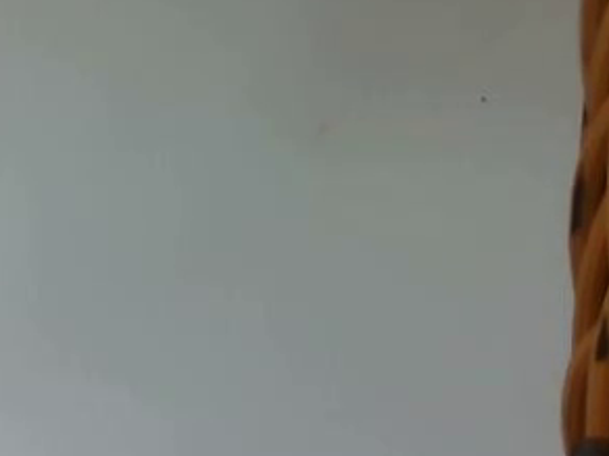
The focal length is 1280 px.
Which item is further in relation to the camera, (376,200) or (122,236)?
(376,200)

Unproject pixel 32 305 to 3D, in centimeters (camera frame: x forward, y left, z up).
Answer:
(28.2, 6.1, -1.7)

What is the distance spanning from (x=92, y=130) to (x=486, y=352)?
0.133m

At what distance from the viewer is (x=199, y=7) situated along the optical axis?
29.4 cm

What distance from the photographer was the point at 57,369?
0.288m

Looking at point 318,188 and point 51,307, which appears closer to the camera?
point 51,307

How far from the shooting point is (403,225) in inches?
13.18

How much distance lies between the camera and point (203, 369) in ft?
1.012

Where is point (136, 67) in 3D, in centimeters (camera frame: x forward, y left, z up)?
(28.8, 3.8, 3.7)

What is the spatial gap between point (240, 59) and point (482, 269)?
0.095 m

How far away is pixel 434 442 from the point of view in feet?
1.149

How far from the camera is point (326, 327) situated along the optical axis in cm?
32.6

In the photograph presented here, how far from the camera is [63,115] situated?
28.0 cm

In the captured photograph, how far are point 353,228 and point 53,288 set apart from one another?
3.21 inches

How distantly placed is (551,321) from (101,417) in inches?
5.41

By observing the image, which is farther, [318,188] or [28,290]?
[318,188]

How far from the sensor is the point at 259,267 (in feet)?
1.028

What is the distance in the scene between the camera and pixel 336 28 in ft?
1.035

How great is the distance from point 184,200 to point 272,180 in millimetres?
24

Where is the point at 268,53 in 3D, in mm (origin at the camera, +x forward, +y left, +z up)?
(306, 9, 42)

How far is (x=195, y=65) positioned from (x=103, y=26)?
25 mm
